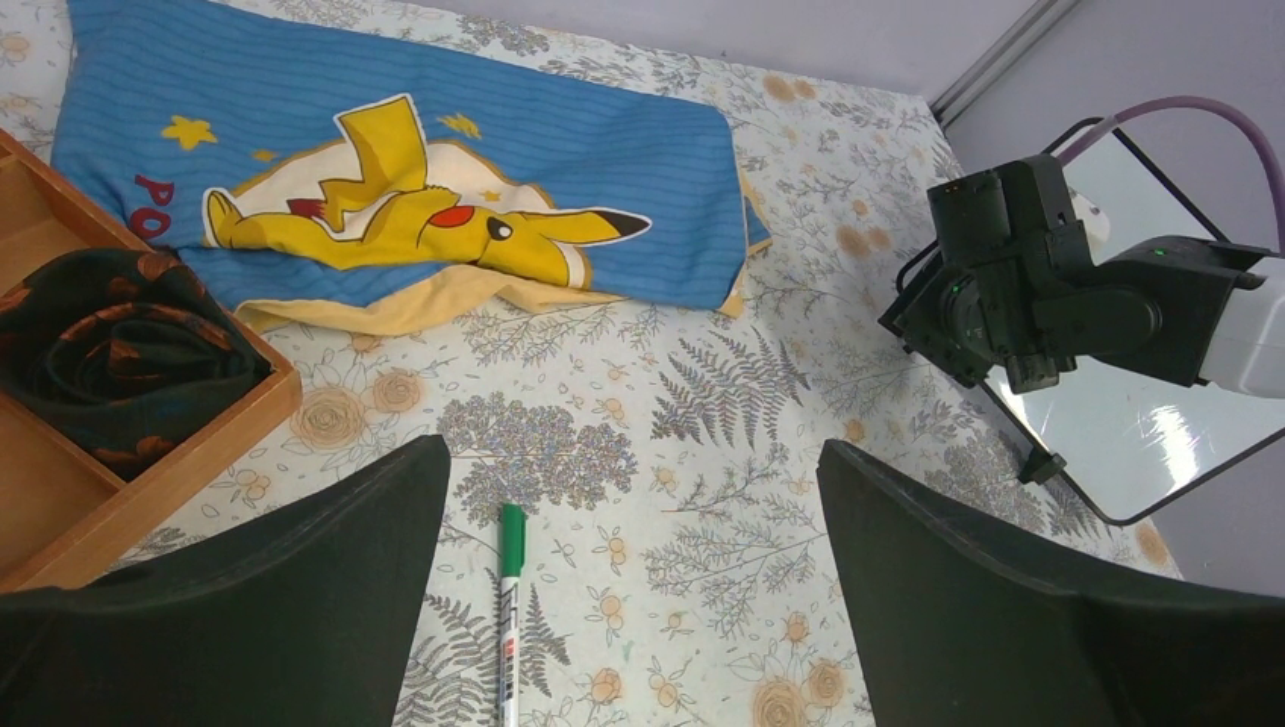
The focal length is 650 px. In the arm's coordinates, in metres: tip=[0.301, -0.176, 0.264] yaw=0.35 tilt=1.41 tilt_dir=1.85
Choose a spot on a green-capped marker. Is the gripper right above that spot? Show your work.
Green-capped marker: at (511, 608)
Where the gripper would land: (456, 619)
Gap right in the picture ~ 0.028 m
Gap up in the picture ~ 0.007 m
Picture right, in the arm's axes = (cos(yaw), sin(yaw)) = (cos(0.35), sin(0.35)) = (0.939, 0.343)
Picture up, in the arm's axes = (-sin(yaw), cos(yaw)) = (-0.343, 0.939)
Move = gap right * picture right + gap up * picture up = 0.028 * (0.939, 0.343) + 0.007 * (-0.343, 0.939) = (0.024, 0.016) m
New position = tip + move = (0.301, -0.176) + (0.024, 0.016) = (0.325, -0.160) m
Distance to move = sqrt(0.024**2 + 0.016**2) = 0.029 m
Lined up (within 0.02 m)? 0.029 >= 0.02, so no
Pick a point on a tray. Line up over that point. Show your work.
Tray: at (228, 433)
Where the gripper would land: (456, 619)
Gap right in the picture ~ -0.126 m
Gap up in the picture ~ 0.070 m
Picture right, in the arm's axes = (cos(yaw), sin(yaw)) = (cos(0.35), sin(0.35)) = (0.939, 0.343)
Picture up, in the arm's axes = (-sin(yaw), cos(yaw)) = (-0.343, 0.939)
Move = gap right * picture right + gap up * picture up = -0.126 * (0.939, 0.343) + 0.070 * (-0.343, 0.939) = (-0.142, 0.023) m
New position = tip + move = (0.301, -0.176) + (-0.142, 0.023) = (0.159, -0.153) m
Distance to move = sqrt((-0.142)**2 + 0.023**2) = 0.144 m
Lined up to begin with (within 0.02 m)? 0.144 >= 0.02, so no
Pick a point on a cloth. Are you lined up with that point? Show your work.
Cloth: at (455, 167)
Where the gripper would land: (456, 619)
Gap right in the picture ~ -0.046 m
Gap up in the picture ~ 0.300 m
Picture right, in the arm's axes = (cos(yaw), sin(yaw)) = (cos(0.35), sin(0.35)) = (0.939, 0.343)
Picture up, in the arm's axes = (-sin(yaw), cos(yaw)) = (-0.343, 0.939)
Move = gap right * picture right + gap up * picture up = -0.046 * (0.939, 0.343) + 0.300 * (-0.343, 0.939) = (-0.146, 0.266) m
New position = tip + move = (0.301, -0.176) + (-0.146, 0.266) = (0.155, 0.090) m
Distance to move = sqrt((-0.146)**2 + 0.266**2) = 0.303 m
Lined up (within 0.02 m)? 0.303 >= 0.02, so no
